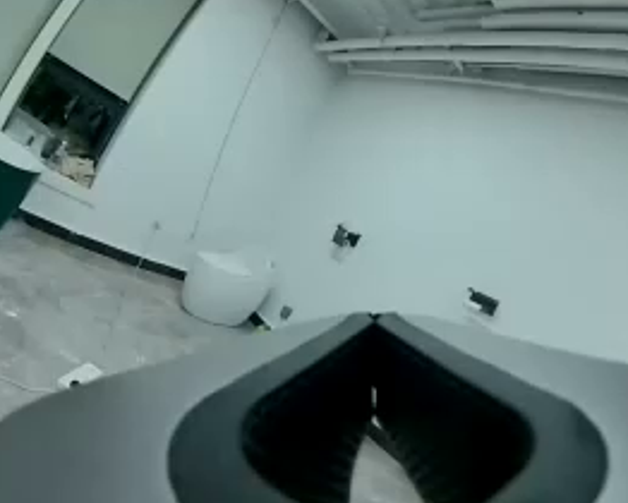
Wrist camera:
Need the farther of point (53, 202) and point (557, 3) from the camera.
point (53, 202)
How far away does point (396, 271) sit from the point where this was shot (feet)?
about 8.0 ft
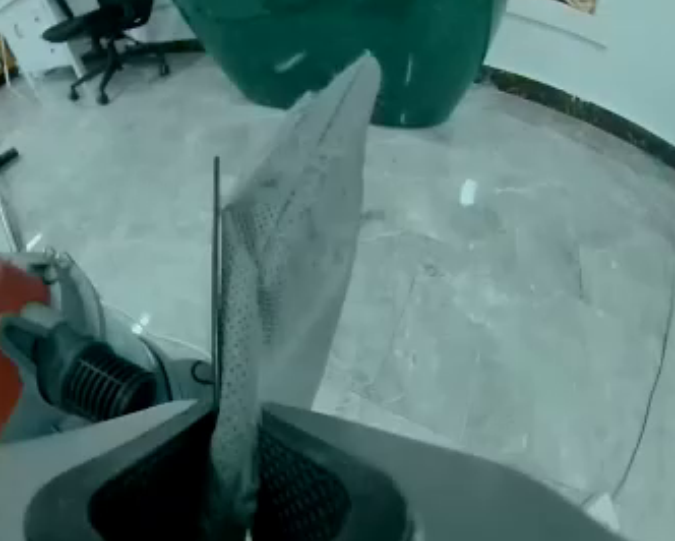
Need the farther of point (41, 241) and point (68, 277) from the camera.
point (41, 241)
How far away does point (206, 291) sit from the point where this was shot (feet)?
about 2.1 ft
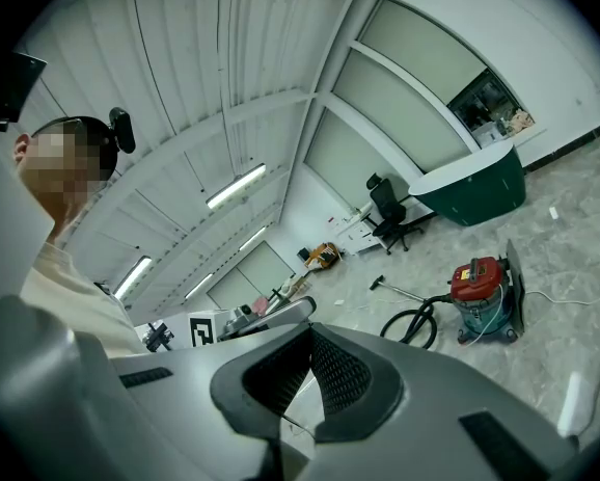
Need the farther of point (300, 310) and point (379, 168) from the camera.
point (379, 168)
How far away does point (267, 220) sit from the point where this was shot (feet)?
about 18.8 ft
